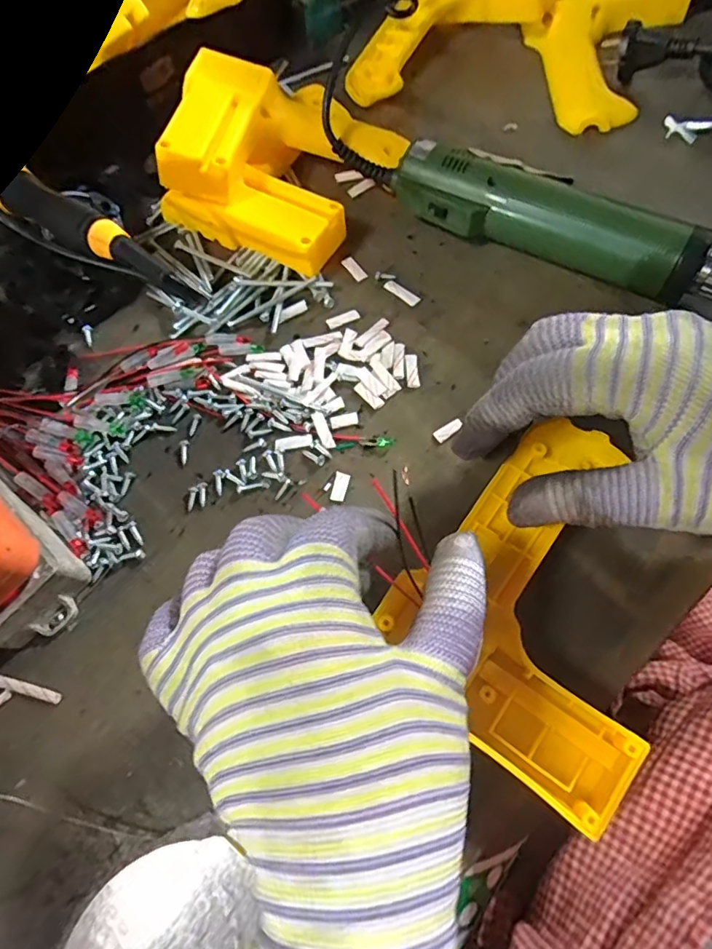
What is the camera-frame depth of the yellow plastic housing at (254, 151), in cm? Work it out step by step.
Edges: (188, 68), (398, 164)
Actual span parallel to the image plane: about 14.9 cm
Apparent span = sqrt((398 - 188)^2 + (164 - 68)^2) = 231 px
Focal length: about 550 px
Distance = focal length * actual span / apparent span = 550 * 14.9 / 231 = 35.5 cm
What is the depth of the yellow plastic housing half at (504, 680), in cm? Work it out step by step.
Edges: (399, 573), (632, 782)
Actual span parallel to the image plane: about 14.0 cm
Apparent span = sqrt((632 - 399)^2 + (782 - 573)^2) = 313 px
Distance = focal length * actual span / apparent span = 550 * 14.0 / 313 = 24.6 cm
